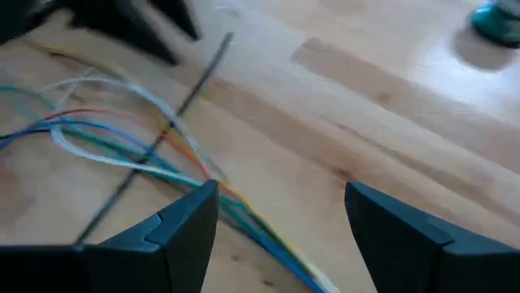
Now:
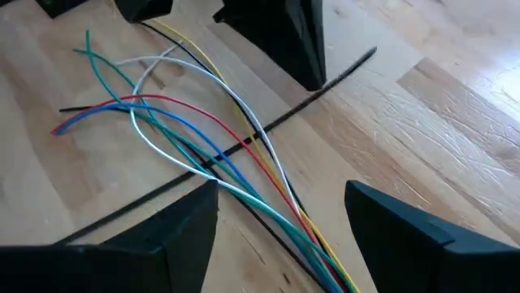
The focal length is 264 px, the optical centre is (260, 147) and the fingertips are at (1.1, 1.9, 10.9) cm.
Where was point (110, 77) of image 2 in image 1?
[30, 105]
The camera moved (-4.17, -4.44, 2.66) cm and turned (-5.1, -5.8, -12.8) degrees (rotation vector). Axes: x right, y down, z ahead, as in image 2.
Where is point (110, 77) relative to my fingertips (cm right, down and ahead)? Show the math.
In image 1: (30, 105)
Lens distortion: small
With the camera's turn undone = (30, 105) rotated by (5.1, 5.8, 12.8) degrees = (84, 40)
Disparity in y = 40 - 77 = -37 px
Pixels from centre = 40 - 147 = -107 px
Depth = (focal length * move down - pixels from centre * move ahead) / disparity = (264 * (-4.44) - (-107) * 2.66) / (-37) = (-1172.16 - (-284.62)) / (-37) = -887.54 / (-37) = 24.0 cm
Right of the camera = (x - centre x) * depth / focal length = (110 - 260) * 24.0 / 264 = -13.6 cm
Down from the camera = (y - centre y) * depth / focal length = (77 - 147) * 24.0 / 264 = -6.4 cm
From the fingertips = (right, down, depth) - fingertips = (-13.6, -6.4, 24.0) - (1.1, 1.9, 10.9) = (-14.7, -8.3, 13.1) cm
Between the fingers? no
